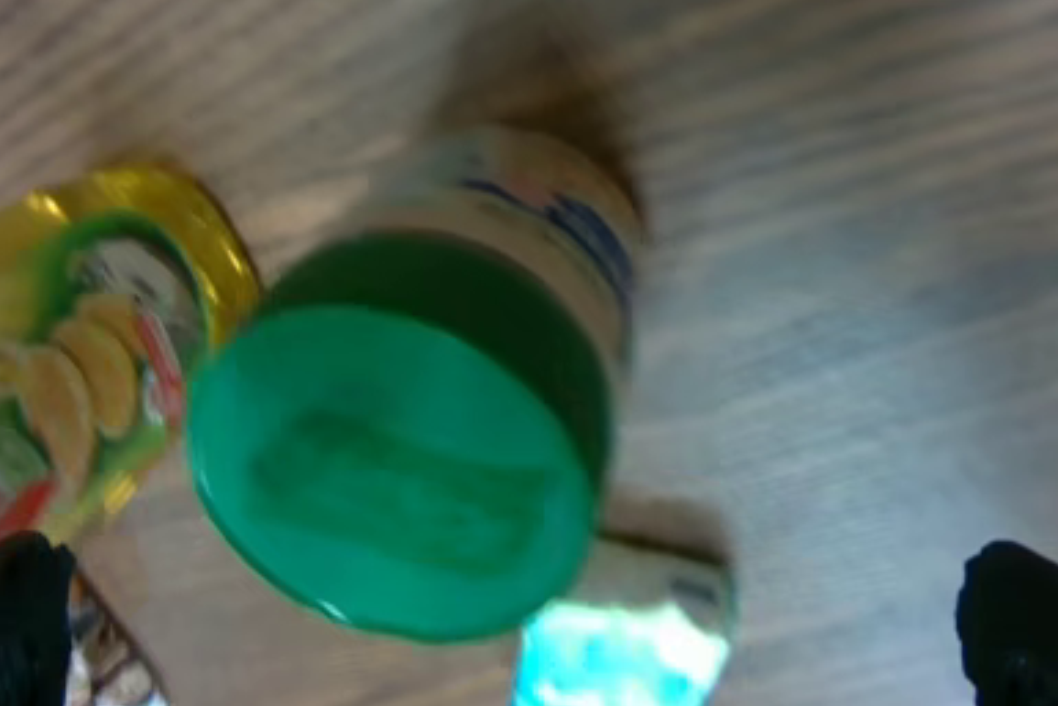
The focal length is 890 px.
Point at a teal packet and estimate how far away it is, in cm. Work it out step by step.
Position in the image: (627, 644)
Opposite edges: (524, 641), (719, 675)
Span in pixels = √((719 − 524)² + (675 − 641)²) = 198 px
True span ≈ 4.9 cm
Depth = focal length × true span ÷ span in pixels = 890 × 4.9 ÷ 198 = 22.0 cm
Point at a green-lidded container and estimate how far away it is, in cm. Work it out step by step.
Position in the image: (408, 399)
Opposite edges: (233, 341), (614, 413)
Span in pixels = √((614 − 233)² + (413 − 341)²) = 388 px
True span ≈ 5.8 cm
Depth = focal length × true span ÷ span in pixels = 890 × 5.8 ÷ 388 = 13.3 cm
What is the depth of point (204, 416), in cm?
13.7
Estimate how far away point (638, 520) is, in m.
0.236
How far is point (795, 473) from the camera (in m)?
0.220
